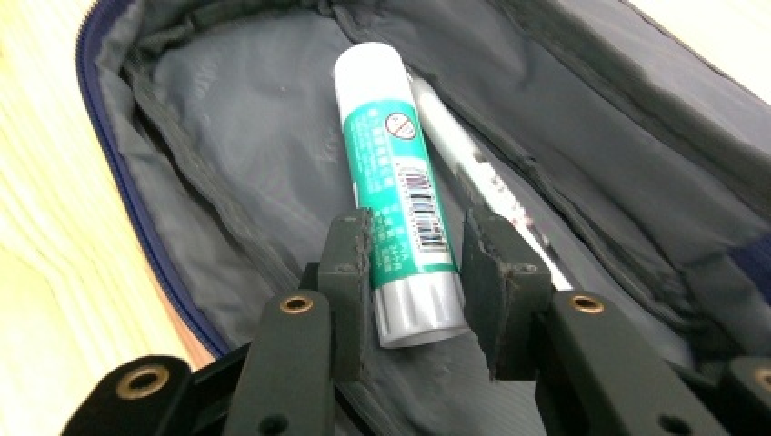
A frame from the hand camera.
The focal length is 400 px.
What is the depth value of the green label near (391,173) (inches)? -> 4.0 in.
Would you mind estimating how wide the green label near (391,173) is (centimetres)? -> 2.0 cm.
